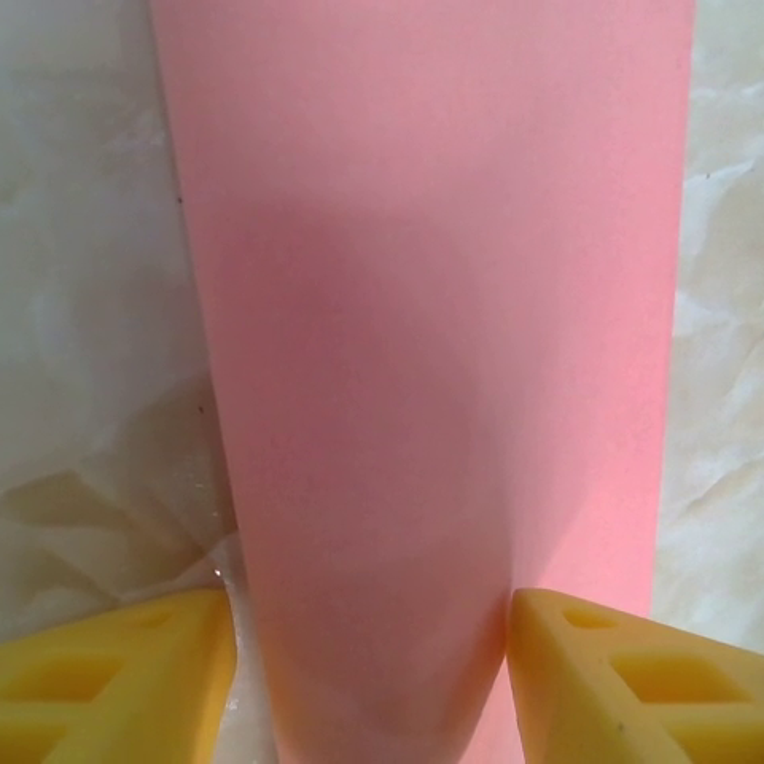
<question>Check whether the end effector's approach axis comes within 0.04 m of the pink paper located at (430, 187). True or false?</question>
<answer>false</answer>
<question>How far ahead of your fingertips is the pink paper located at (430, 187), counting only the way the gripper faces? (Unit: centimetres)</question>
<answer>Close to 1.7 cm.</answer>
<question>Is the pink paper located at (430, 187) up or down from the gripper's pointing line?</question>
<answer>It's up.</answer>
